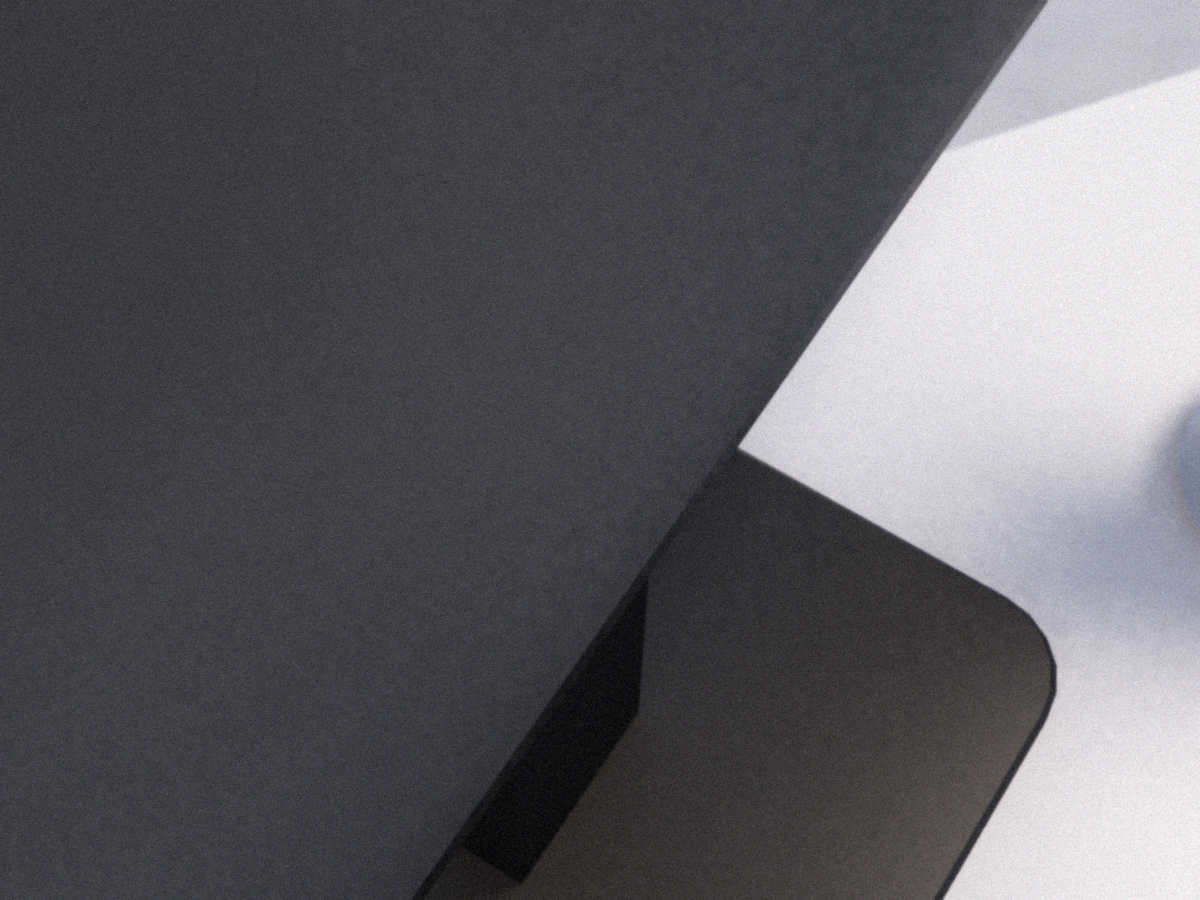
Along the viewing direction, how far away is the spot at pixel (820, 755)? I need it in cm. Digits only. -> 56.5
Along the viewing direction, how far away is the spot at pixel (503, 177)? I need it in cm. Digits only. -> 26.1
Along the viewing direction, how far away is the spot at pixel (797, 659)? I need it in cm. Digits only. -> 57.8
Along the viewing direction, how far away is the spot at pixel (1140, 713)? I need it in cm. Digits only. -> 58.2
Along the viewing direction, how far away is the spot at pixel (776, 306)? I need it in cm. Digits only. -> 42.6
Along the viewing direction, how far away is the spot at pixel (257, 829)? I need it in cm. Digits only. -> 30.4
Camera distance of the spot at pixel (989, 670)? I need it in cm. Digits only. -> 57.7
